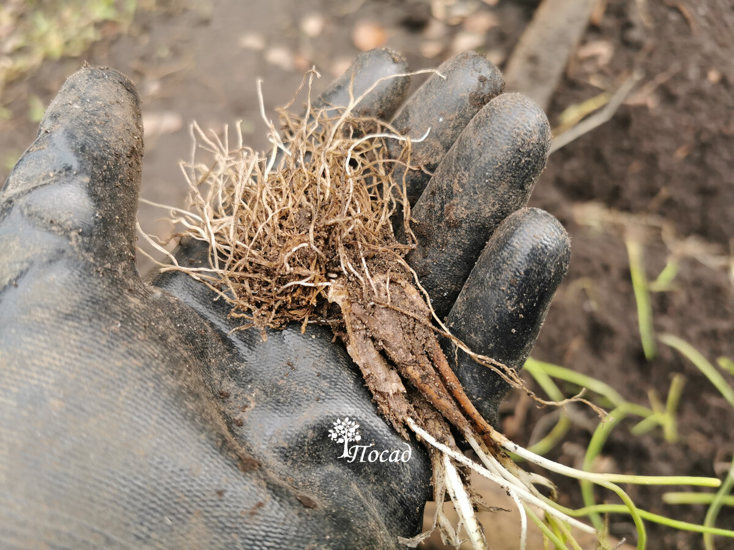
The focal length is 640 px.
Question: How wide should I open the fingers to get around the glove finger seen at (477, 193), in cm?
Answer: 2.3 centimeters

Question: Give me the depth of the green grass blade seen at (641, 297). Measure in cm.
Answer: 23.5 centimeters

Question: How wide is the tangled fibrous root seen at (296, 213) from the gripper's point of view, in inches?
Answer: 2.6 inches

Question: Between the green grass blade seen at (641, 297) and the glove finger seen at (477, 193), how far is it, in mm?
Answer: 101 millimeters

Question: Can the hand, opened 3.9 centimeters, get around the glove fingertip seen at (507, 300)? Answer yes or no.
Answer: Yes

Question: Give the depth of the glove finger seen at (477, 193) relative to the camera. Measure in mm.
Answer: 171 millimeters

